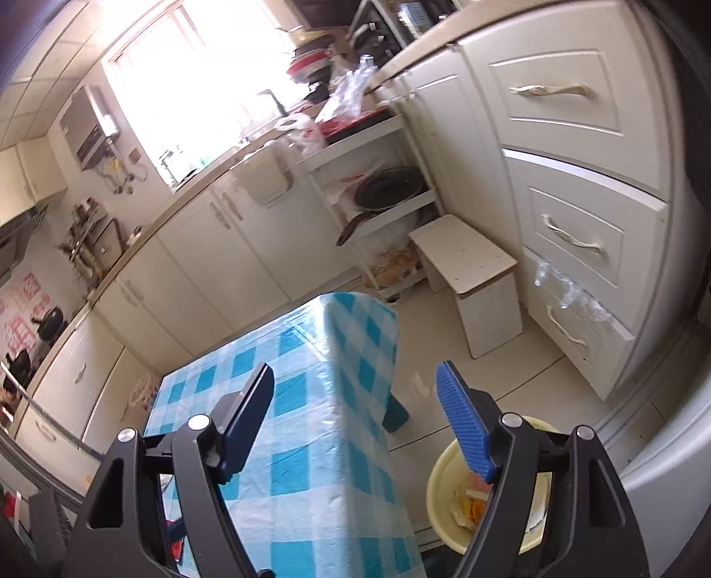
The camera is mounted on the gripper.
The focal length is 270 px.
Which is at a greater distance from the camera, the surface at (x=312, y=379) or the surface at (x=282, y=157)?

The surface at (x=282, y=157).

Which is at a greater distance from the camera, the surface at (x=515, y=271) or the surface at (x=384, y=271)?

The surface at (x=384, y=271).

camera to the surface at (x=324, y=243) distance pls

Approx. 115.9 centimetres.

is the surface at (x=139, y=282) further away than 60 centimetres from cam

Yes.

